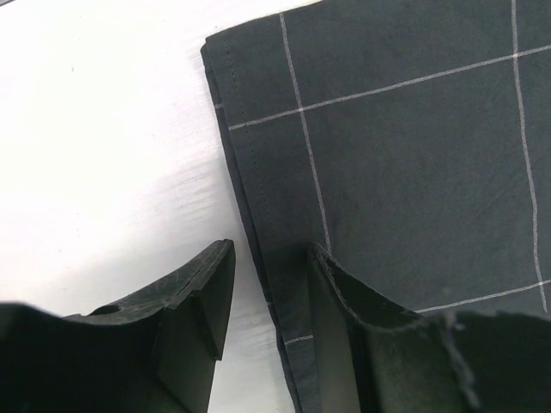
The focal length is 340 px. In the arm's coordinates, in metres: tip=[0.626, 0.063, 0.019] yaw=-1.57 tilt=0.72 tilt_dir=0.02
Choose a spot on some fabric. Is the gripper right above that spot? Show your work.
Fabric: at (385, 126)
Spot straight below the gripper: (268, 246)
Offset right in the image ≈ 0.048 m
Offset up in the image ≈ 0.051 m
Image right, in the arm's axes = (cos(yaw), sin(yaw)) = (cos(-1.57), sin(-1.57)) = (0.001, -1.000)
Image up, in the arm's axes = (-sin(yaw), cos(yaw)) = (1.000, 0.001)
Move = offset right × image right + offset up × image up = 0.048 × (0.001, -1.000) + 0.051 × (1.000, 0.001) = (0.051, -0.048) m
Goal = tip + move = (0.626, 0.063) + (0.051, -0.048) = (0.677, 0.015) m
Length of the move = √(0.051² + (-0.048)²) = 0.070 m
Lined up (within 0.02 m)? 0.070 ≥ 0.02, so no
